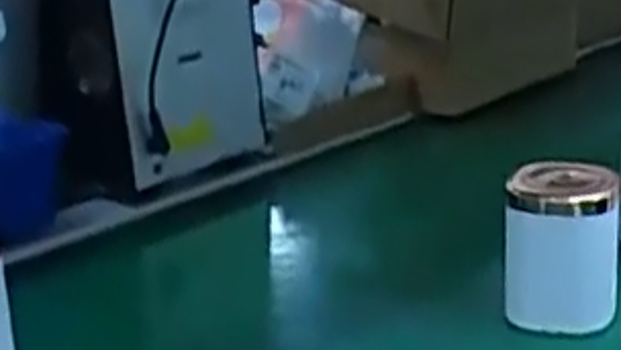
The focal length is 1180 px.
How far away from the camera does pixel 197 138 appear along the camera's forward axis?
0.82m

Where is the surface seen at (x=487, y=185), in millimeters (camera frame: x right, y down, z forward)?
(135, 8, 891)

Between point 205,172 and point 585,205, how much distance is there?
0.33 m

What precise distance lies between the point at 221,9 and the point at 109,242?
0.17 meters

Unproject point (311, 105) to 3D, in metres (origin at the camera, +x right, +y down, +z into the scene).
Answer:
(0.001, -0.054, 0.910)

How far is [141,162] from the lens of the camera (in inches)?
30.35

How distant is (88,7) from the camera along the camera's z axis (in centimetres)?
75.2

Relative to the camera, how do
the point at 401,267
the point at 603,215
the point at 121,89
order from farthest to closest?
the point at 401,267 > the point at 121,89 > the point at 603,215

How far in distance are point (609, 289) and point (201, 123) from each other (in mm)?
340

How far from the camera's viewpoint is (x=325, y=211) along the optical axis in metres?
0.90

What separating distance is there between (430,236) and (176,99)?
22.1cm

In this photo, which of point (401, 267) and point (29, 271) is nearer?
point (29, 271)

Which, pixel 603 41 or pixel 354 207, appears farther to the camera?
pixel 603 41

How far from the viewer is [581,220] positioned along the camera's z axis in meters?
0.56

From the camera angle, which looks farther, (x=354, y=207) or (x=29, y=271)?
(x=354, y=207)

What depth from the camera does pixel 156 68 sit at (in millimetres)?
762

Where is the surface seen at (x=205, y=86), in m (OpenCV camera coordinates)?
(-0.070, -0.059, 0.794)

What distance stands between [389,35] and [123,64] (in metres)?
0.32

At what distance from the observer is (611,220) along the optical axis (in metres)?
0.56

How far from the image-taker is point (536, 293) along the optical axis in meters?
0.58

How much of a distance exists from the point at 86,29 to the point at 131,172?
0.313 feet

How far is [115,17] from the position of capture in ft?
2.45

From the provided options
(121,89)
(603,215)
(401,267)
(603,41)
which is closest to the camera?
(603,215)
